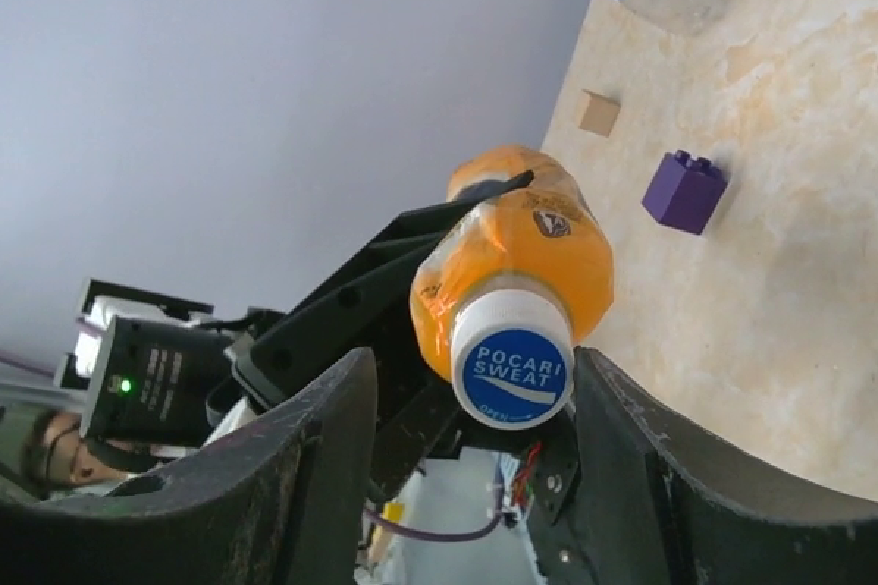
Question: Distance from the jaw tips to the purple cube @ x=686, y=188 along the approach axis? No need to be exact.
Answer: 210 millimetres

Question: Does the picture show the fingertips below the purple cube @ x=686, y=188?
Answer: yes

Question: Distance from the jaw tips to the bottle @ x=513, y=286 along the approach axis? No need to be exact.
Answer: 24 millimetres

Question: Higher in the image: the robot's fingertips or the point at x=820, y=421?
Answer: the robot's fingertips

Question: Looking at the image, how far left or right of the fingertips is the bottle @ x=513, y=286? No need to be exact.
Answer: right 9 millimetres

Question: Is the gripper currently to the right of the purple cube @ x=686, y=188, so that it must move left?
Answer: no

